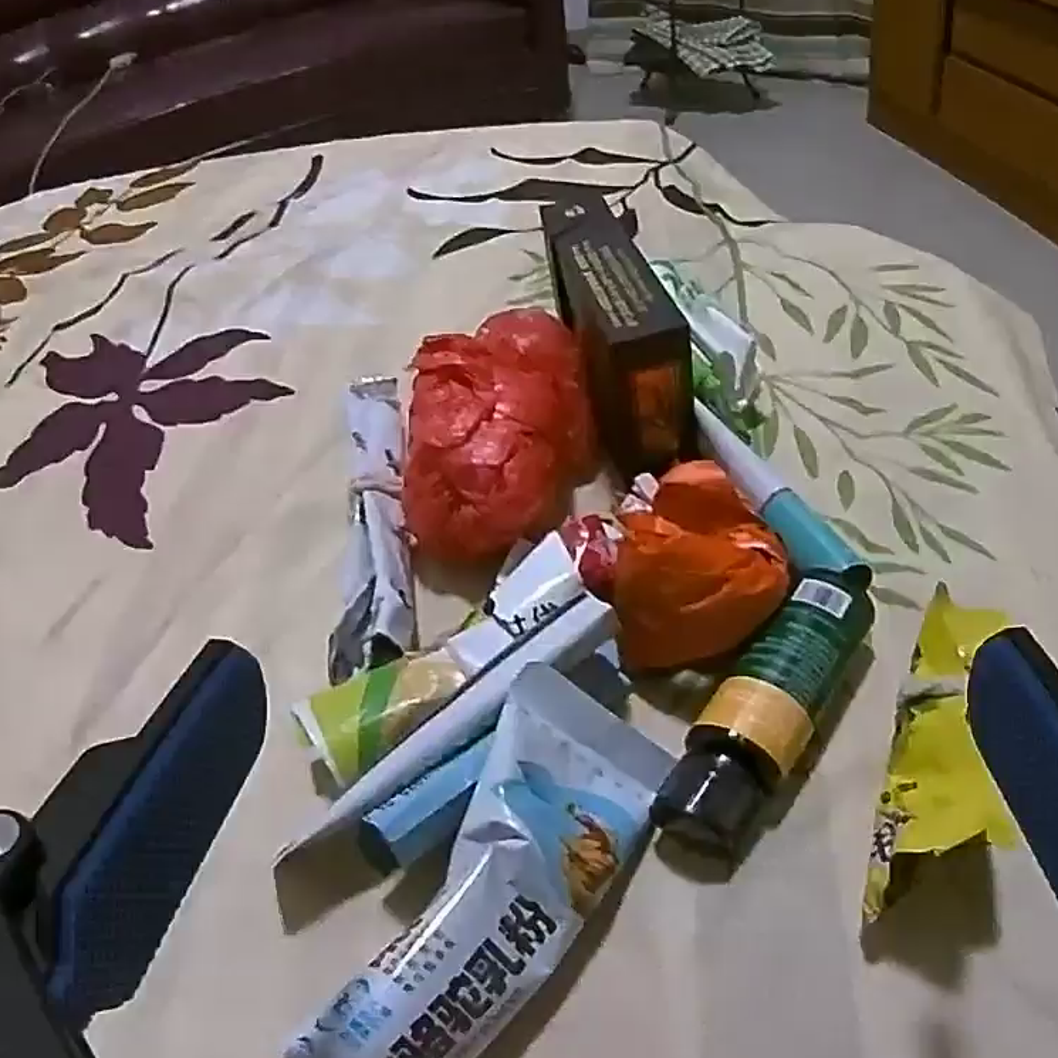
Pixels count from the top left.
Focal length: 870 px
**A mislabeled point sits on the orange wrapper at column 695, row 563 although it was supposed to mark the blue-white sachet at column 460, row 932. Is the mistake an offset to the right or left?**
right

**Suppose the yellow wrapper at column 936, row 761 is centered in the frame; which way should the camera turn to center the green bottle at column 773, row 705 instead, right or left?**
left

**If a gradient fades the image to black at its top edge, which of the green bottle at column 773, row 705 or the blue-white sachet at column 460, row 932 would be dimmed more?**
the green bottle

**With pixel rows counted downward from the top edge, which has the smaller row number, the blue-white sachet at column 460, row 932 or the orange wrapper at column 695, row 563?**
the orange wrapper

